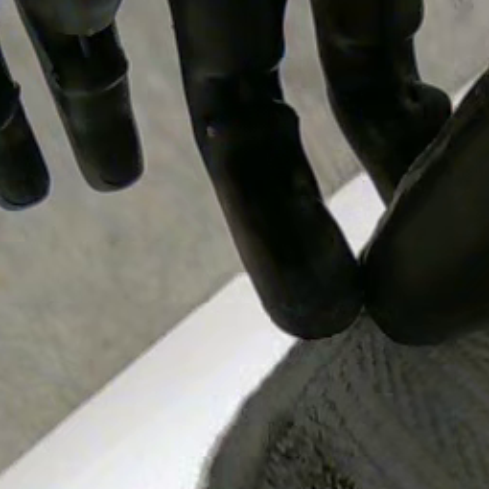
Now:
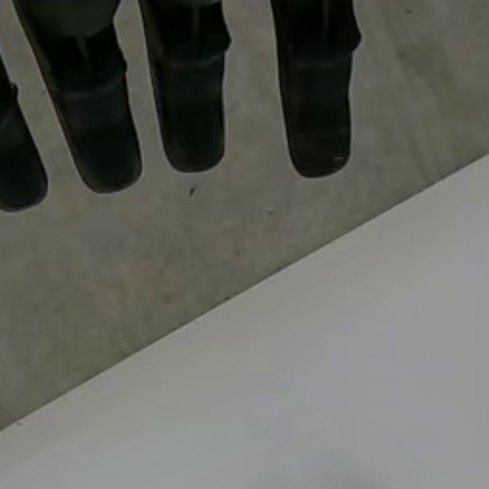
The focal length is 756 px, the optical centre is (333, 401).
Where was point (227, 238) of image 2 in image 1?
[153, 278]
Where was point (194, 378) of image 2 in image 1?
[150, 420]
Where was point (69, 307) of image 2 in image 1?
[12, 371]
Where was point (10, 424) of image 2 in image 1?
out of view
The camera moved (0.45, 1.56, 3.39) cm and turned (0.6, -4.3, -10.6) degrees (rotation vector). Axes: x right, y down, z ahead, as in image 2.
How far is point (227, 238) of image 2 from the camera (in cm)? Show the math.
Match in image 1: (153, 278)
Lens distortion: small
Corrected for the turn = (153, 278) rotated by (-0.6, 4.3, 10.6) degrees = (236, 262)
Shift in y = 262 - 238 = 24 px
Pixels from centre = 262 - 401 = -139 px
Depth = (focal length · move down - pixels from centre · move ahead) / shift = (756 · 1.56 - (-139) · 3.39) / 24 = (1179.36 - (-471.21)) / 24 = 1650.57 / 24 = 68.8 cm
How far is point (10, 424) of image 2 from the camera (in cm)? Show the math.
Match in image 1: out of view, so can't triangulate
Depth ≈ 67.7 cm
